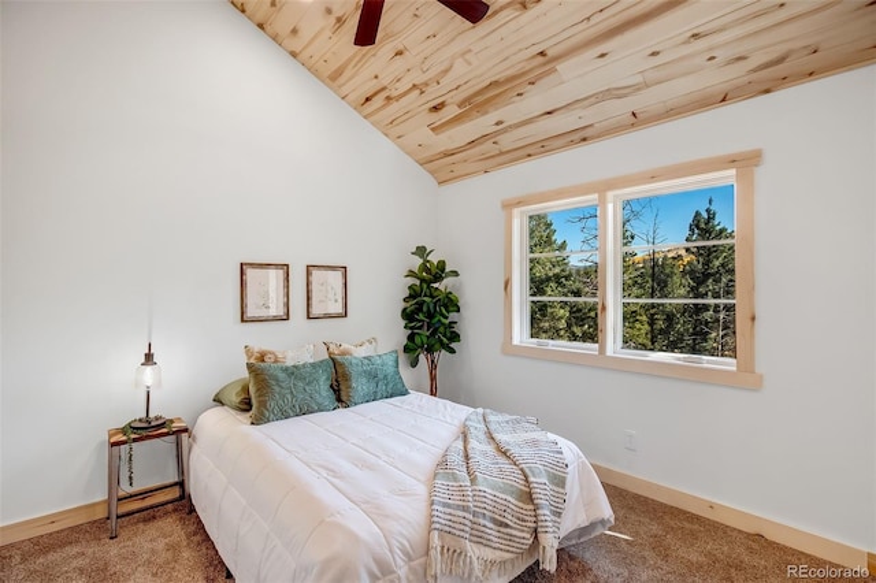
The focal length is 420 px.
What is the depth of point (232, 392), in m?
2.817
